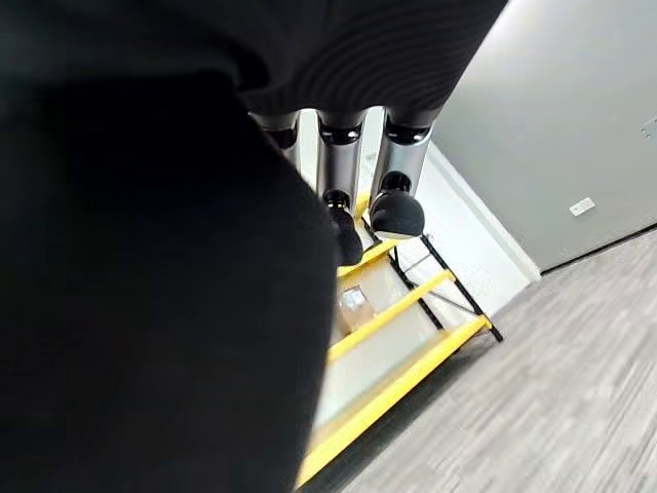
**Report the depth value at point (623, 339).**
119.6 cm.

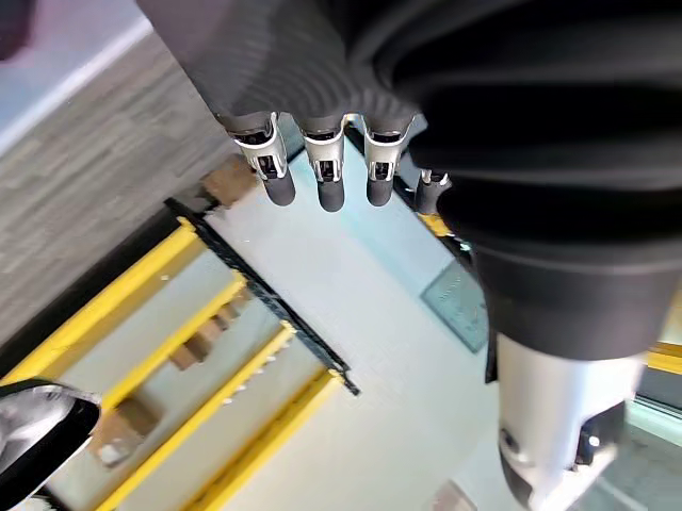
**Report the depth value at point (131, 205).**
137.9 cm.

